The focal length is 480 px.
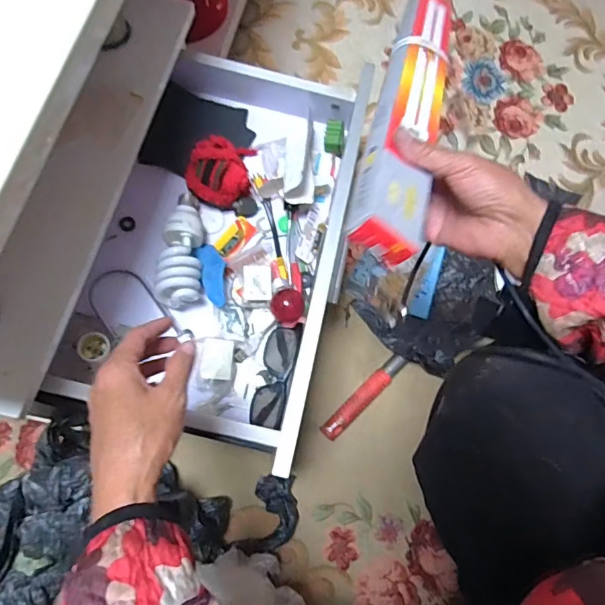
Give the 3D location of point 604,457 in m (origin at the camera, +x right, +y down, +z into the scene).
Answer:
(0.213, 0.109, 0.338)

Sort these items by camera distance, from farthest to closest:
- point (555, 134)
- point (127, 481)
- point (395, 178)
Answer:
1. point (555, 134)
2. point (395, 178)
3. point (127, 481)

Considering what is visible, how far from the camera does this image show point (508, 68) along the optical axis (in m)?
0.905

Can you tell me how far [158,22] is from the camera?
61.1cm

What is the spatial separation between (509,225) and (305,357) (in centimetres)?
24.3

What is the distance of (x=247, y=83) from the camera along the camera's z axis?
66.7 cm

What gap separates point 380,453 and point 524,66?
76.8 centimetres

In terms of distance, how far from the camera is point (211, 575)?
52.6 centimetres

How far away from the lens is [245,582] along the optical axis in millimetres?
518

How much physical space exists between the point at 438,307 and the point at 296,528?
376 mm

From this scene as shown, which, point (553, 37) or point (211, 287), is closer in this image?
point (211, 287)

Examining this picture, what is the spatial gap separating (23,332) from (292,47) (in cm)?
69.3

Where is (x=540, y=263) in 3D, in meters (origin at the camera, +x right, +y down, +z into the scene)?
(0.166, -0.027, 0.334)

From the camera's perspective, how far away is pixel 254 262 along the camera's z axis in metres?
0.643

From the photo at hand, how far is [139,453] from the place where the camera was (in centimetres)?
30.9

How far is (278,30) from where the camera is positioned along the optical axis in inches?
35.26

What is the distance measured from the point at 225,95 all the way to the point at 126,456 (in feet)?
1.788

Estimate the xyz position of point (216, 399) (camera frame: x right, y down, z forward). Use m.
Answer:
(-0.106, 0.121, 0.596)

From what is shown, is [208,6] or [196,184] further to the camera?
[208,6]

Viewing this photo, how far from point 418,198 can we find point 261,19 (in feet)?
2.393

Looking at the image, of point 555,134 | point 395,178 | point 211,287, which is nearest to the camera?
point 395,178

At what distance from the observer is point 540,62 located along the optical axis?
0.917 meters

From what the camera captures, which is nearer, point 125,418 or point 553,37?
point 125,418
